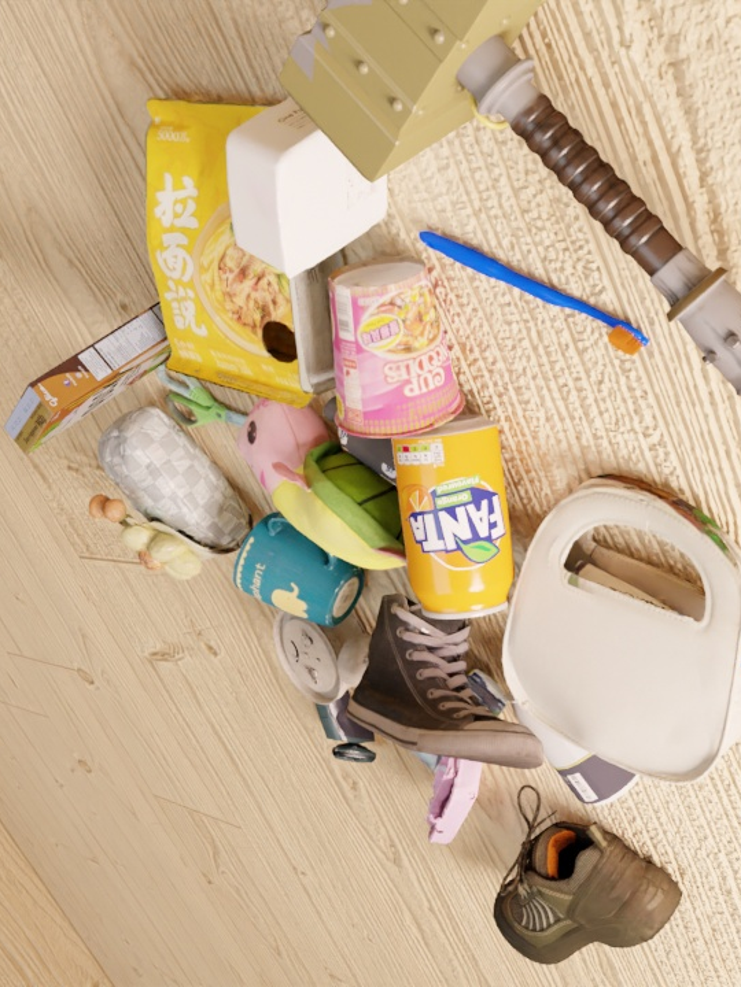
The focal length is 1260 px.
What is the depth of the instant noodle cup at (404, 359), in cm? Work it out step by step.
Edges: (396, 259), (396, 437)
Physical size across the view ~ 12.8 cm
Size in the image = 437 - 259 = 178 px
Depth = focal length * physical size / size in the image = 1260 * 12.8 / 178 = 90.6 cm
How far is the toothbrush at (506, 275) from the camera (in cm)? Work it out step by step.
Edges: (422, 230), (642, 347)
Physical size across the view ~ 16.5 cm
Size in the image = sqrt((642 - 422)**2 + (347 - 230)**2) = 249 px
Depth = focal length * physical size / size in the image = 1260 * 16.5 / 249 = 83.5 cm
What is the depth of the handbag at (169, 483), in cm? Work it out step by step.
Edges: (110, 426), (235, 551)
Physical size across the view ~ 17.7 cm
Size in the image = sqrt((235 - 110)**2 + (551 - 426)**2) = 177 px
Depth = focal length * physical size / size in the image = 1260 * 17.7 / 177 = 126.0 cm
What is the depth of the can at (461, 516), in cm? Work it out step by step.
Edges: (442, 425), (466, 619)
Physical size across the view ~ 14.6 cm
Size in the image = sqrt((466 - 442)**2 + (619 - 425)**2) = 195 px
Depth = focal length * physical size / size in the image = 1260 * 14.6 / 195 = 94.3 cm
